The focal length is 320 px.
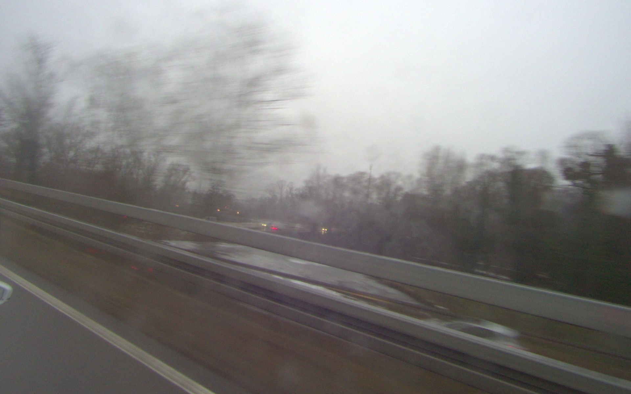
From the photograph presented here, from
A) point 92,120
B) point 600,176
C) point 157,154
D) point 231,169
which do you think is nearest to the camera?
point 231,169

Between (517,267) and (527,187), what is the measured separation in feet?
35.5

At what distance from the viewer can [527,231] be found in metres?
37.5

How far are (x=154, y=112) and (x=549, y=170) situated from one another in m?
41.1

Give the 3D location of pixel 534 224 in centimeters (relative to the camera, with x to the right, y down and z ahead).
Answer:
(2451, 197, 3654)

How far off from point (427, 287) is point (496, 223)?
41.4 ft

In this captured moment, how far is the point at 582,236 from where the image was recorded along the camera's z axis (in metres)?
35.8

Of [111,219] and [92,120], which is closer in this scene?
[111,219]

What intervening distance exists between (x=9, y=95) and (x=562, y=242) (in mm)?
54225

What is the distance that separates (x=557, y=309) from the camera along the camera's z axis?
36.1m

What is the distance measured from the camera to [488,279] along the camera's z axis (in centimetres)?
5102

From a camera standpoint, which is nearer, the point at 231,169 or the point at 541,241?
the point at 231,169

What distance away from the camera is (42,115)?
17.0 metres

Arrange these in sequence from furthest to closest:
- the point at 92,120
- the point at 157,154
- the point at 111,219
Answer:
the point at 92,120, the point at 157,154, the point at 111,219

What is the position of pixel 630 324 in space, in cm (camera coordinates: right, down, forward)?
(2767, 1013, 2863)

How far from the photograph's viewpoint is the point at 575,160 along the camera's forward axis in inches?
1444

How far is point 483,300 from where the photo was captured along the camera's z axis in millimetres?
39115

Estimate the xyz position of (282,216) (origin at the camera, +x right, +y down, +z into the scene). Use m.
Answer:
(-1.08, 0.31, 10.06)

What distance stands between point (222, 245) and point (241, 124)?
845 cm

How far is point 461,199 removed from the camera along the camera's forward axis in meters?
50.9

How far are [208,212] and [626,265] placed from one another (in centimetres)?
3753

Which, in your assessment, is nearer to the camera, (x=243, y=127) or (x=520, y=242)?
(x=243, y=127)

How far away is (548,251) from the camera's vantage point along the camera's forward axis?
130ft
